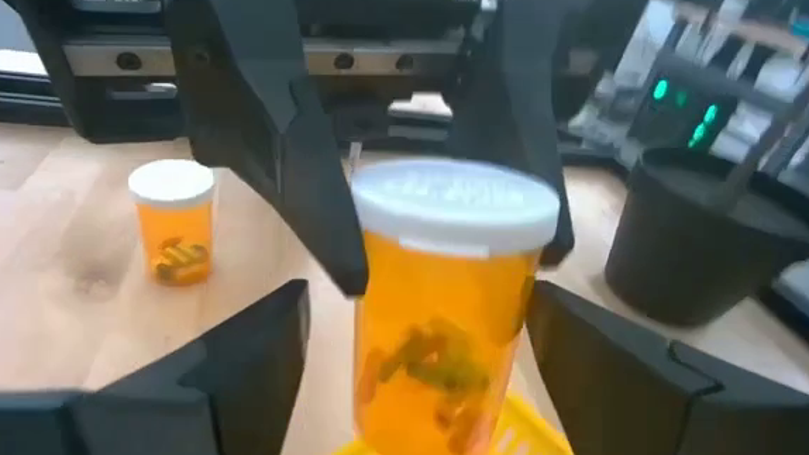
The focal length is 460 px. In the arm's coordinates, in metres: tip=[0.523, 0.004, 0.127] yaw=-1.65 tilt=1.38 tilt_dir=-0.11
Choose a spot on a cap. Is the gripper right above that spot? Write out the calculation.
Cap: at (455, 207)
Spot straight below the gripper: (418, 309)
Offset right in the image: about 0.001 m
Offset up in the image: about -0.003 m
Image right, in the arm's axes = (cos(yaw), sin(yaw)) = (cos(-1.65), sin(-1.65)) = (-0.079, -0.997)
Image up, in the arm's axes = (-sin(yaw), cos(yaw)) = (0.997, -0.079)
Move = offset right * image right + offset up * image up = 0.001 * (-0.079, -0.997) + (-0.003) * (0.997, -0.079) = (-0.003, -0.001) m
Target = tip + move = (0.523, 0.004) + (-0.003, -0.001) = (0.520, 0.003) m
Distance to move = sqrt((-0.003)^2 + (-0.001)^2) = 0.003 m
Lined up (within 0.02 m)? 0.003 < 0.02, so yes
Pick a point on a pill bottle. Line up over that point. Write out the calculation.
Pill bottle: at (446, 333)
Spot straight below the gripper: (418, 309)
Offset right in the image: about 0.004 m
Offset up in the image: about -0.013 m
Image right, in the arm's axes = (cos(yaw), sin(yaw)) = (cos(-1.65), sin(-1.65)) = (-0.079, -0.997)
Image up, in the arm's axes = (-sin(yaw), cos(yaw)) = (0.997, -0.079)
Move = offset right * image right + offset up * image up = 0.004 * (-0.079, -0.997) + (-0.013) * (0.997, -0.079) = (-0.013, -0.003) m
Target = tip + move = (0.523, 0.004) + (-0.013, -0.003) = (0.510, 0.001) m
Distance to move = sqrt((-0.013)^2 + (-0.003)^2) = 0.013 m
Lined up to begin with (within 0.02 m)? 0.013 < 0.02, so yes
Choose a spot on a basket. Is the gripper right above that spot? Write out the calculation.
Basket: at (517, 451)
Spot straight below the gripper: (418, 309)
Offset right in the image: about 0.064 m
Offset up in the image: about 0.029 m (measured in the arm's xy plane; from this camera angle, the point appears below the landing spot)
Image right, in the arm's axes = (cos(yaw), sin(yaw)) = (cos(-1.65), sin(-1.65)) = (-0.079, -0.997)
Image up, in the arm's axes = (-sin(yaw), cos(yaw)) = (0.997, -0.079)
Move = offset right * image right + offset up * image up = 0.064 * (-0.079, -0.997) + 0.029 * (0.997, -0.079) = (0.024, -0.066) m
Target = tip + move = (0.523, 0.004) + (0.024, -0.066) = (0.547, -0.062) m
Distance to move = sqrt(0.024^2 + (-0.066)^2) = 0.070 m
Lined up (within 0.02 m)? 0.070 >= 0.02, so no
